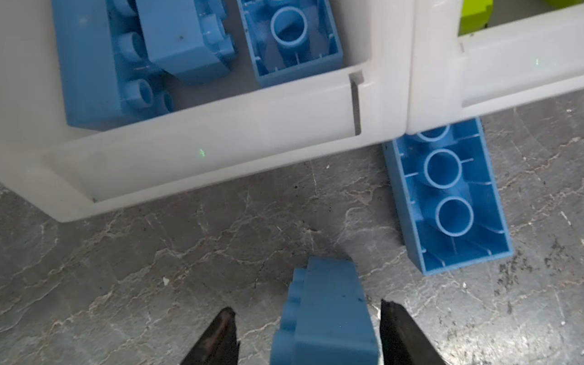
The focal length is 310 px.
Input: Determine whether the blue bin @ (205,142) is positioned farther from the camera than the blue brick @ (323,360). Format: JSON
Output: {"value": true}
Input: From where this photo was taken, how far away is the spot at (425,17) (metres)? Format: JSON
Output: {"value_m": 0.062}
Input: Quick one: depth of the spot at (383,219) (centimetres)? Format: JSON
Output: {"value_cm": 12.9}
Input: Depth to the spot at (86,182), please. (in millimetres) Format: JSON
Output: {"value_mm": 98}
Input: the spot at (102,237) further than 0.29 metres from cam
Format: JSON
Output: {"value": false}
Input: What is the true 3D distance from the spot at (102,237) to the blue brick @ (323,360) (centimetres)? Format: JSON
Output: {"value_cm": 11.7}
